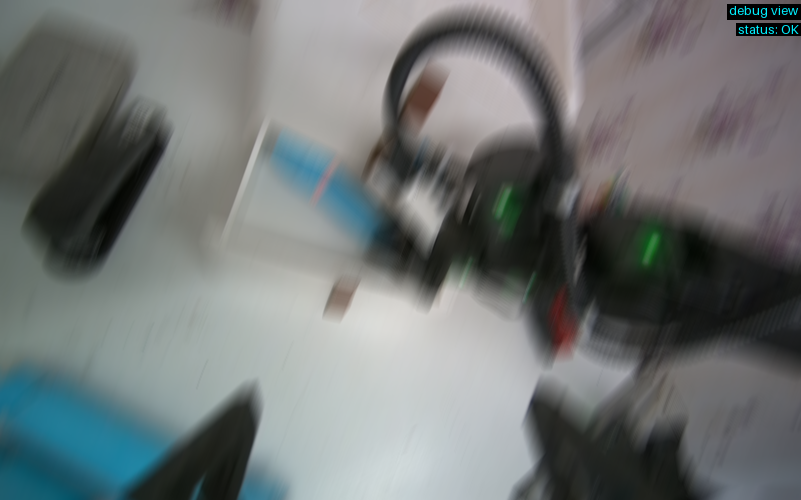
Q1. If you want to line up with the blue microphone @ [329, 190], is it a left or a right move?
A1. Left.

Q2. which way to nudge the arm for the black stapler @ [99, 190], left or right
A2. Left.

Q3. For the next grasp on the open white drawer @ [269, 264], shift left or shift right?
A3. Left.

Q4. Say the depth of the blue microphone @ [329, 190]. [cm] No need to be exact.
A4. About 32 cm.

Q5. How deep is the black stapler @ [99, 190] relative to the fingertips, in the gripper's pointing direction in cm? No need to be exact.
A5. About 16 cm.

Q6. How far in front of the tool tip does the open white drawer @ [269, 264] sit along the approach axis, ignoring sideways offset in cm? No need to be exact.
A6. About 16 cm.

